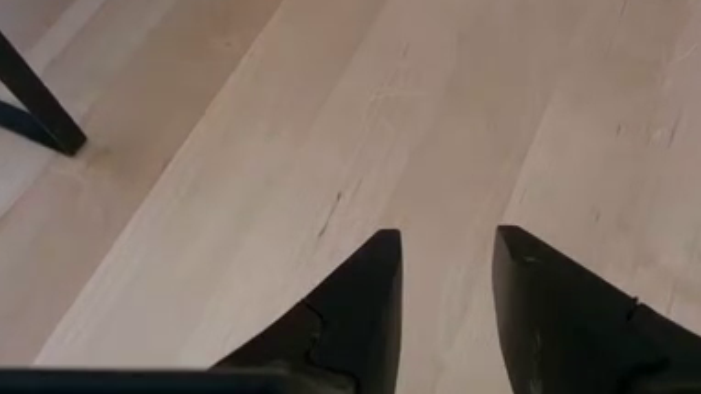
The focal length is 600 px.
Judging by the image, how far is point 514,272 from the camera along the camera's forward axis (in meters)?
0.09

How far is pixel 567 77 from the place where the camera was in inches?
11.12

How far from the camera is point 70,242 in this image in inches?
10.03

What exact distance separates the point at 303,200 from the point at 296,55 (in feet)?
0.25

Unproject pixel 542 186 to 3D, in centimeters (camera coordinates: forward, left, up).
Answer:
(26.1, -8.6, 0.5)

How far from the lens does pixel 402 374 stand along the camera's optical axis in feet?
0.76

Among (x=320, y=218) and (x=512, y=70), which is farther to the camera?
(x=512, y=70)

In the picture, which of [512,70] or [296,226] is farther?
[512,70]

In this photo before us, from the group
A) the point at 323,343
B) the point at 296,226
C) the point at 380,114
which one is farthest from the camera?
the point at 380,114

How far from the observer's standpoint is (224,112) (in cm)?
27.8

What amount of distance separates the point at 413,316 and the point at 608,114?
13.5cm

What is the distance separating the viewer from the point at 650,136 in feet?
0.88

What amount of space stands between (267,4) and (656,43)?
201 millimetres

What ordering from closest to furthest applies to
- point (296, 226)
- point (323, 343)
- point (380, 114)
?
point (323, 343), point (296, 226), point (380, 114)

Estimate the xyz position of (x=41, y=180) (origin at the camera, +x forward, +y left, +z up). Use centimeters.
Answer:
(26.6, 13.4, 0.8)

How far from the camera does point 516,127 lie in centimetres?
27.2

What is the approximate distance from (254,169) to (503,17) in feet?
0.49

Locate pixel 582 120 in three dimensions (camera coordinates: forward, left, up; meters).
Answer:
(0.274, -0.110, 0.037)

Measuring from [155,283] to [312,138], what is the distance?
9.0 cm

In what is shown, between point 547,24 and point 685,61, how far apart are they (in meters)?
0.07

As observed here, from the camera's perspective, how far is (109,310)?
243 mm

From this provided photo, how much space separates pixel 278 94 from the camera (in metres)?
0.28
